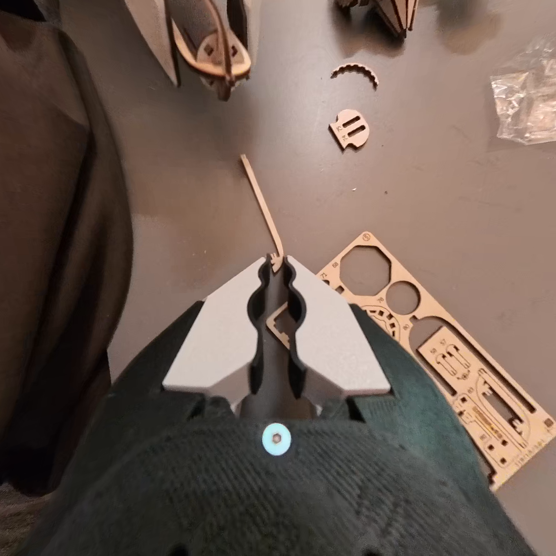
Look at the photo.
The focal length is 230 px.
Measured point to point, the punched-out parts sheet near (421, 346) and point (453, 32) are 21 centimetres apart.
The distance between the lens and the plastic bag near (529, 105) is 15 centimetres.
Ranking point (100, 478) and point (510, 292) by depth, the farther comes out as point (510, 292).
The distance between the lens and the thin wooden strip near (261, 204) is 16 centimetres.
